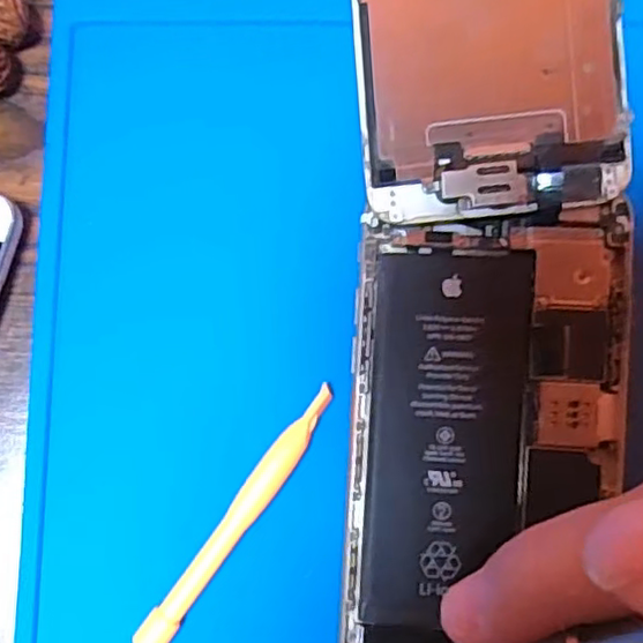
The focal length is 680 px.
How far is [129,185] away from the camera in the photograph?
191 mm

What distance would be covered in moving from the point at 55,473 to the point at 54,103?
10.2 cm

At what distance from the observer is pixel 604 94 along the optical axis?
0.632 feet

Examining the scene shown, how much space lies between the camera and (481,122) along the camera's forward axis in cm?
19.0

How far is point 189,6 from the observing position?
0.201 meters

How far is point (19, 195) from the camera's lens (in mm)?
186

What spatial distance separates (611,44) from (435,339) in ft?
0.272

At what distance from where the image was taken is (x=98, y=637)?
16.2cm

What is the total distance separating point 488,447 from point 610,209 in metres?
0.067

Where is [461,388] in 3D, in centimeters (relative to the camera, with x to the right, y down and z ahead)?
(3.4, 1.8, 18.1)

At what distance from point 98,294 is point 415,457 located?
95 mm

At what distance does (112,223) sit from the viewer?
0.188 meters

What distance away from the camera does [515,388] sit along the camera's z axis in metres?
0.183

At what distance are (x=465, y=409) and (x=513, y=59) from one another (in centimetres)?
8.8

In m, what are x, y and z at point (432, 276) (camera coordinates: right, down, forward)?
(0.027, -0.010, 0.187)

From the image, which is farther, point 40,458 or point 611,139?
point 611,139

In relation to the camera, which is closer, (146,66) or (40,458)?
(40,458)

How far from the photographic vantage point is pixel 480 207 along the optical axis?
0.185m

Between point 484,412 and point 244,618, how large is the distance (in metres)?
0.081

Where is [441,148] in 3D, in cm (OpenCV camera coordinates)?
(2.8, -4.2, 18.8)
